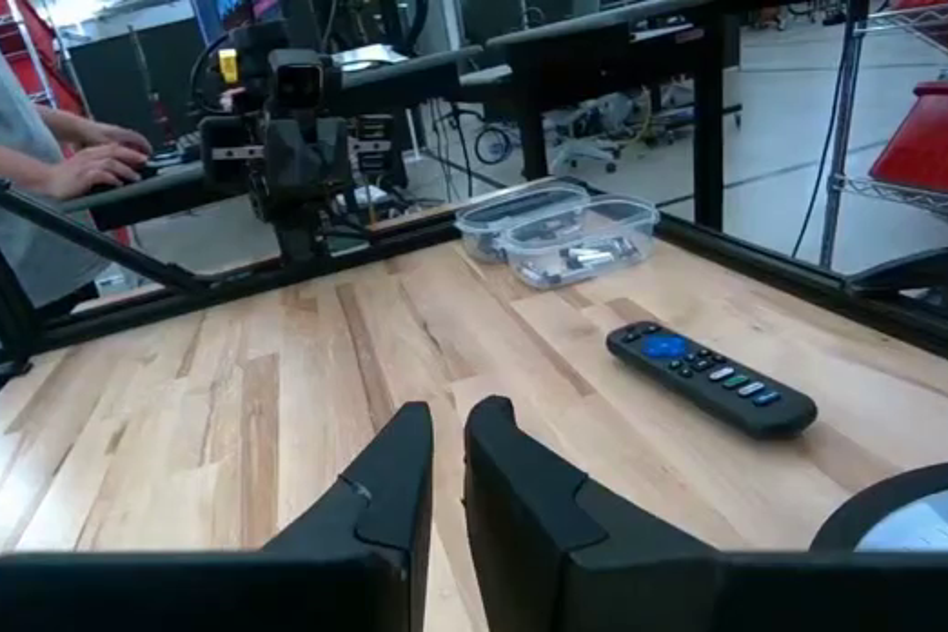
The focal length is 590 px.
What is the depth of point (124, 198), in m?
1.00
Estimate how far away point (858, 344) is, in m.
0.38
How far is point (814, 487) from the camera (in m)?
0.28
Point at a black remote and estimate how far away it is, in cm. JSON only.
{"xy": [734, 393], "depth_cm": 32.8}
